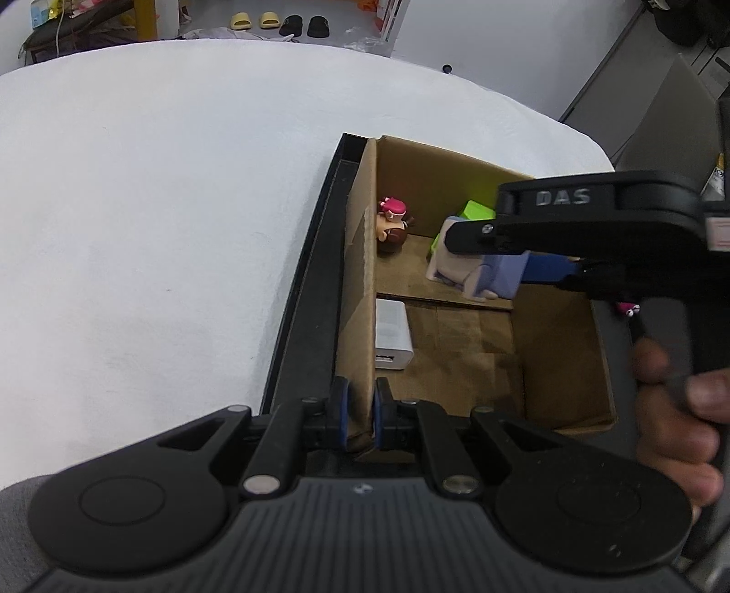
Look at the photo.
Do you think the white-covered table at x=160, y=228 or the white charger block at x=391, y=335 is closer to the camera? the white charger block
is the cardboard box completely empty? No, there are several small items inside it.
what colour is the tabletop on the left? White
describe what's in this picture A black gripper marked DAS, with a hand beside it, is over an open cardboard box of small items on a white table, with some footwear on the floor behind.
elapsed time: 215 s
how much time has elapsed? 215 s
